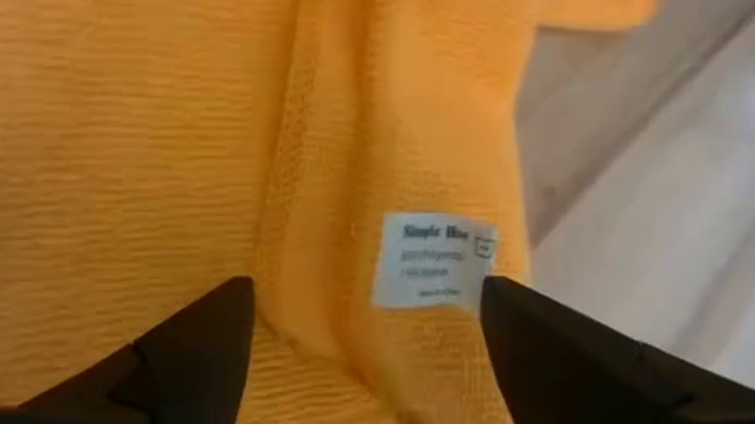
How much lateral travel brings the tool tip in line with the white label at (436, 262), in centimeters? Answer: My estimate is 1.4 centimeters to the right.
In the direction the gripper is pointing, how far off is the white label at (436, 262), in centimeters? Answer: That'd be 1.0 centimeters.
Seen from my wrist camera, is the white label at (436, 262) above or below my line, and how far, in centimeters? Answer: Go 0.3 centimeters up.
